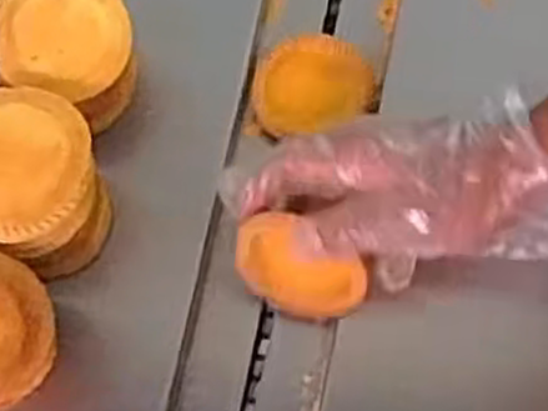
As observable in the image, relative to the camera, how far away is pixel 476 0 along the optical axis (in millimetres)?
594

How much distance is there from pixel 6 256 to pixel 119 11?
0.14 metres

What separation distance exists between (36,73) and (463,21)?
25.2 cm

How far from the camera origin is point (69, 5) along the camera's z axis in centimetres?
51.2

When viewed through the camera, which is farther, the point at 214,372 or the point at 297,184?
the point at 214,372

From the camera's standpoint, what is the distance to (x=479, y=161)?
0.44 m

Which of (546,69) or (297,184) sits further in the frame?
(546,69)

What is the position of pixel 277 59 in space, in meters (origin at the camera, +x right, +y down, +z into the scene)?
(0.002, -0.083, 0.572)

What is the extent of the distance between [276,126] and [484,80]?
0.425 feet

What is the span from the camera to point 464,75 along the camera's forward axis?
23.54 inches

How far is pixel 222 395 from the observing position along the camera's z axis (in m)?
0.56

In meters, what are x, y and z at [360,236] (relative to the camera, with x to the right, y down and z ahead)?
(0.039, 0.014, 0.453)

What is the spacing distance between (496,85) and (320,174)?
165mm

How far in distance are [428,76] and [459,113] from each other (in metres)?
0.03

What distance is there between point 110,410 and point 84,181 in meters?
0.15

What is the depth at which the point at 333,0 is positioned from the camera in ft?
2.07

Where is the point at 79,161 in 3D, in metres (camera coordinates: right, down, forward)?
(-0.093, -0.021, 0.476)

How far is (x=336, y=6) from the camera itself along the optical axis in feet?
2.07

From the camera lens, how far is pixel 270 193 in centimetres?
49.8

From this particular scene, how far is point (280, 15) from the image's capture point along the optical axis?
24.52 inches
